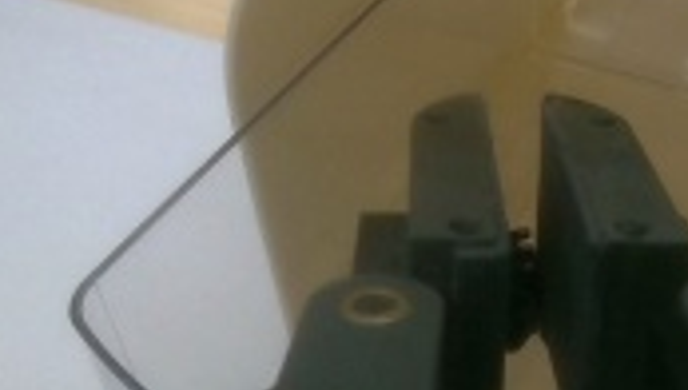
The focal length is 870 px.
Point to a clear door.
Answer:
(188, 288)

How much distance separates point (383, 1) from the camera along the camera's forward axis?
0.164 m

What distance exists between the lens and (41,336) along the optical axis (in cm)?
33.4

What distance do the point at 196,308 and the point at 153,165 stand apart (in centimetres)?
8.5

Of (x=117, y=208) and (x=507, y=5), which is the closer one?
(x=507, y=5)

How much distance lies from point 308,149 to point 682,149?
0.119 m

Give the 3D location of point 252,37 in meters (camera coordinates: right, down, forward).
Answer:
(-0.013, -0.024, 0.129)

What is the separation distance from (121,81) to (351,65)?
300mm

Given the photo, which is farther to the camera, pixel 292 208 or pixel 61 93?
pixel 61 93

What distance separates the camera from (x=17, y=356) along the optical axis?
32.9cm

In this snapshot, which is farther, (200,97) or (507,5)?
(200,97)

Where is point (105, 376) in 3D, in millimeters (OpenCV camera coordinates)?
(-82, 62, 319)

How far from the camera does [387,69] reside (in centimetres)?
17.7

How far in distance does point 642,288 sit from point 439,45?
131 mm

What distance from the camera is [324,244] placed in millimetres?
171

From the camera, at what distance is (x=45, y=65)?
1.487ft

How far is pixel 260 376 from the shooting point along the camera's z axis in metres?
0.312

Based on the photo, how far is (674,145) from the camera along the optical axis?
0.746ft
